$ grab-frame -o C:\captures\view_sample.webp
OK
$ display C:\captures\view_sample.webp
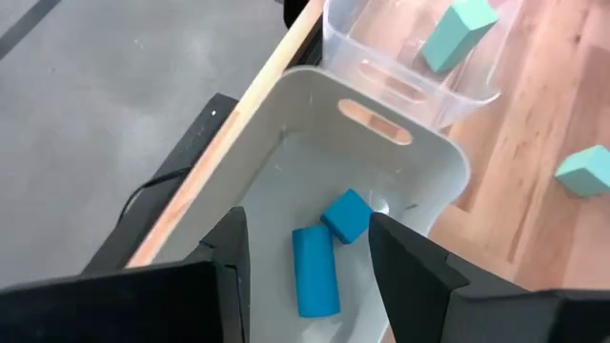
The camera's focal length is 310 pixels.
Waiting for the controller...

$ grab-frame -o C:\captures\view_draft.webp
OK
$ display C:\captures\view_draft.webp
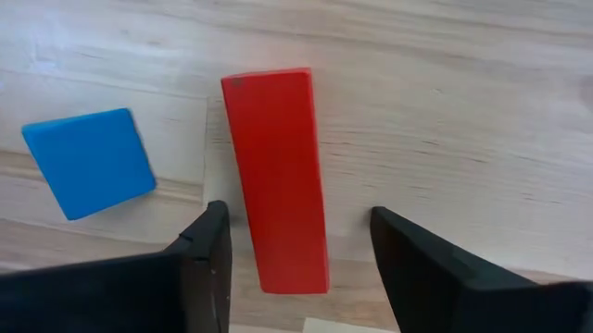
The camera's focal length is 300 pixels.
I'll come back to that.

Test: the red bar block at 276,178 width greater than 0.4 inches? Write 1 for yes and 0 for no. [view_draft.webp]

1

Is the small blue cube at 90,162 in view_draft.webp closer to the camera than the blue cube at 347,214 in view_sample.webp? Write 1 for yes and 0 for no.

1

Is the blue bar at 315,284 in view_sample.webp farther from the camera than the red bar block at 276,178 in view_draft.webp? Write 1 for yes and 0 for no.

1

